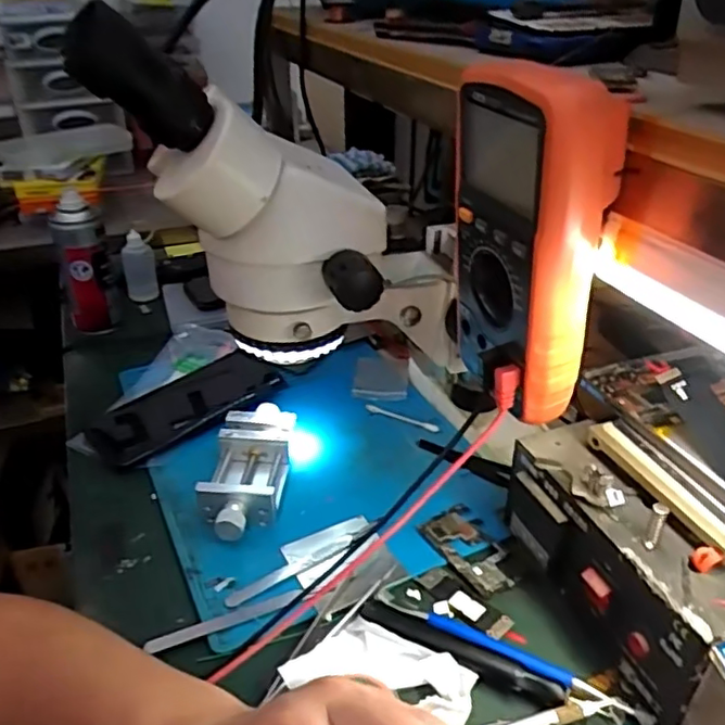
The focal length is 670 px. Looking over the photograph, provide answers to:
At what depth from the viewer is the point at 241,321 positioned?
1.503 ft

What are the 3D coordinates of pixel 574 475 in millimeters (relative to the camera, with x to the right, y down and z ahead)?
(127, 68, 403)

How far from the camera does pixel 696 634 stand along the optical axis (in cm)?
32.0

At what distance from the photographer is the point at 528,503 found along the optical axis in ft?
1.423

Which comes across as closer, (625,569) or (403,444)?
(625,569)

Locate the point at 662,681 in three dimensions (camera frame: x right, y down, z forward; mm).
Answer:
(156, 166, 350)

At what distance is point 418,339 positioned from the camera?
510mm

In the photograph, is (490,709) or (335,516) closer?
(490,709)

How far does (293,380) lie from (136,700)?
0.390 metres

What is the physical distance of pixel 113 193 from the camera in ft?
3.220

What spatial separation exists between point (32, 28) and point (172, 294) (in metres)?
0.504

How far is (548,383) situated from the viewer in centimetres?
35.5

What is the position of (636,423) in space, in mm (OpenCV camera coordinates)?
(169, 38, 413)

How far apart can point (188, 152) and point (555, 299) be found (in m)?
0.226

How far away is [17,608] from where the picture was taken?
36.9 centimetres

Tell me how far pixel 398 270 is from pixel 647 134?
0.804 ft

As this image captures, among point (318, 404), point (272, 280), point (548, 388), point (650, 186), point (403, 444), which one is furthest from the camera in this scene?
point (318, 404)

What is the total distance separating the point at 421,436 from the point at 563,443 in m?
0.158

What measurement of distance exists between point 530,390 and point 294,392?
31.2 centimetres

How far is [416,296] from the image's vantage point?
48.8 centimetres

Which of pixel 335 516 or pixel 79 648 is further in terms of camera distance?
pixel 335 516

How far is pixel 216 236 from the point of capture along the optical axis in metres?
0.418

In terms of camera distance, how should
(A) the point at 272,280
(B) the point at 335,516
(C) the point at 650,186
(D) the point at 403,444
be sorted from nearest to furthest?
1. (C) the point at 650,186
2. (A) the point at 272,280
3. (B) the point at 335,516
4. (D) the point at 403,444
